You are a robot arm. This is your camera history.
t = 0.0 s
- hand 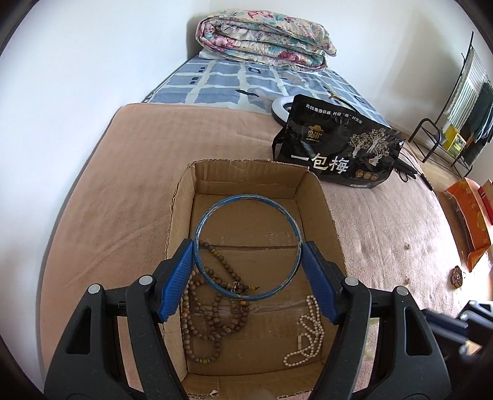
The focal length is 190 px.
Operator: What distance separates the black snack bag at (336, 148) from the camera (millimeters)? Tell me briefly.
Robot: Roughly 278 millimeters.
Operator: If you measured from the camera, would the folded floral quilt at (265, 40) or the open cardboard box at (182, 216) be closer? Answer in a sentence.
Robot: That's the open cardboard box.
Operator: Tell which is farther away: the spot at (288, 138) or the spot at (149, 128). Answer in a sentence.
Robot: The spot at (149, 128), it's more distant.
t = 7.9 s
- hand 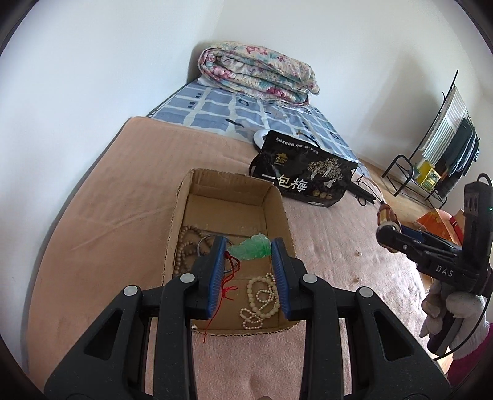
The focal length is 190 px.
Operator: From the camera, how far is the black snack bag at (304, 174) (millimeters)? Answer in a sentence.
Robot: It's roughly 410 millimeters from the lens.
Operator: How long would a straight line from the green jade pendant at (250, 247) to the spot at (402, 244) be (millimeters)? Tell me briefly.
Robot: approx 161 millimeters
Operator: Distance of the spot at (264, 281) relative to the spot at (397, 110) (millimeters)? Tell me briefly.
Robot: About 2221 millimeters, straight-line.
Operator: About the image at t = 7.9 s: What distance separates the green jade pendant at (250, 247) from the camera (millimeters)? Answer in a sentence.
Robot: The camera is 120 millimeters from the green jade pendant at (250, 247).
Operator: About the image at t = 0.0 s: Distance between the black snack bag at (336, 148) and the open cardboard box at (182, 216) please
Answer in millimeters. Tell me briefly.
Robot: Somewhere around 250 millimeters.
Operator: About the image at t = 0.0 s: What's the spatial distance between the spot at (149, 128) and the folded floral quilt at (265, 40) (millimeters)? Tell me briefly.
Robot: About 801 millimeters.
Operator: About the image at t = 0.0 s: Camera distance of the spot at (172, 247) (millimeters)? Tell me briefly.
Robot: Close to 167 millimeters.
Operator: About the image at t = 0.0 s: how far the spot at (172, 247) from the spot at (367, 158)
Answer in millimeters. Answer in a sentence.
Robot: They're about 330 millimeters apart.
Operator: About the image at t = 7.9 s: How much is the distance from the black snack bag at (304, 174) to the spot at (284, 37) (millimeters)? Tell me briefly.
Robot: approx 1383 millimeters
